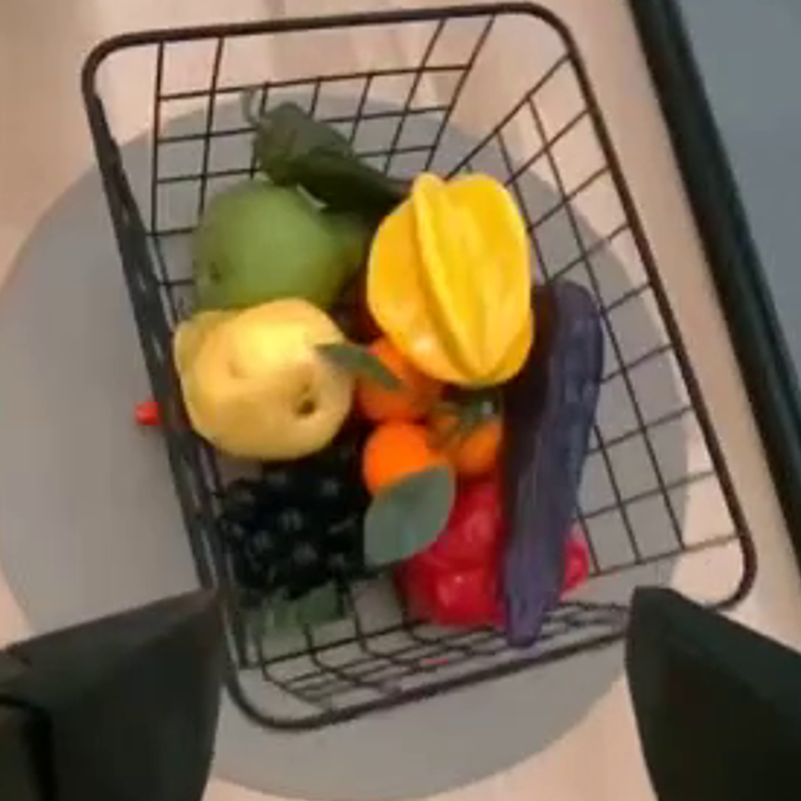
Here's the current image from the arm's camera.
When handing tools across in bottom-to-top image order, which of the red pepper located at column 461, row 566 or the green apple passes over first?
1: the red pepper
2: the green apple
1
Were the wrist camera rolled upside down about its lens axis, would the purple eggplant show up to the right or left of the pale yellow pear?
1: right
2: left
2
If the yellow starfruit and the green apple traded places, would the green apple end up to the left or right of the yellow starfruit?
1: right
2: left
1
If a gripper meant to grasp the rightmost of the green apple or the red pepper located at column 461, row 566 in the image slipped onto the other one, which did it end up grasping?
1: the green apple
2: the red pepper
1
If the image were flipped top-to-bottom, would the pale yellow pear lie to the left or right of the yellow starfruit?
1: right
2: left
2
